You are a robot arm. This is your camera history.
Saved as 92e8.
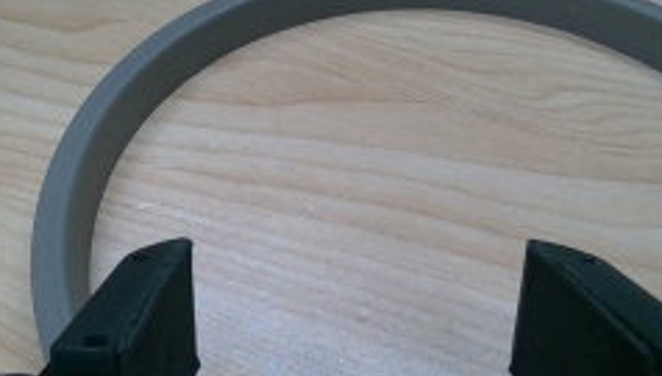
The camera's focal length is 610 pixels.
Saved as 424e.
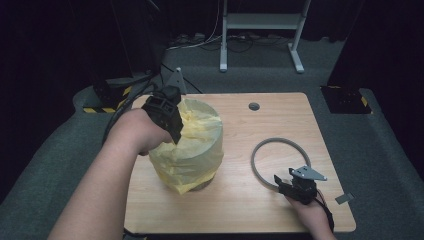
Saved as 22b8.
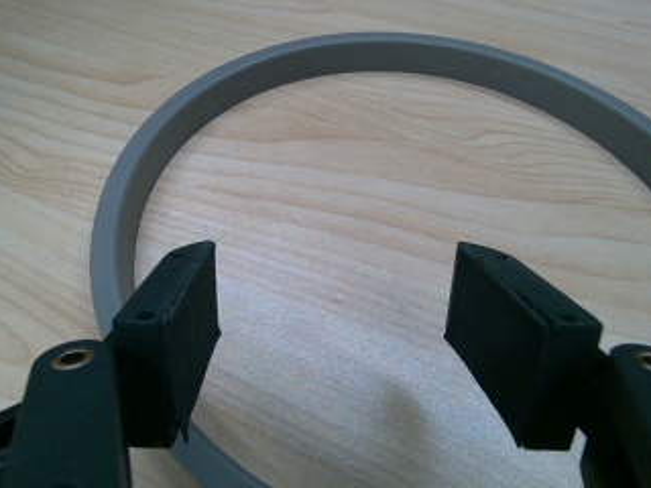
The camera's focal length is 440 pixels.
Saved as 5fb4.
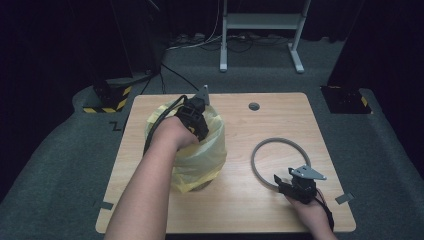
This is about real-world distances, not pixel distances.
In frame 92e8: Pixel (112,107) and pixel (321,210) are 6.5 centimeters apart.
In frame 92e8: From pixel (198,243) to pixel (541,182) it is 9.4 centimeters.
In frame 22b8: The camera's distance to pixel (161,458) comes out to 9.3 centimeters.
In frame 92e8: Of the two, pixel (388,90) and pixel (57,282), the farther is pixel (388,90).
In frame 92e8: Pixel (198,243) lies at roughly 15.1 centimeters from the camera.
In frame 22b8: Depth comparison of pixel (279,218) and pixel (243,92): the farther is pixel (243,92).
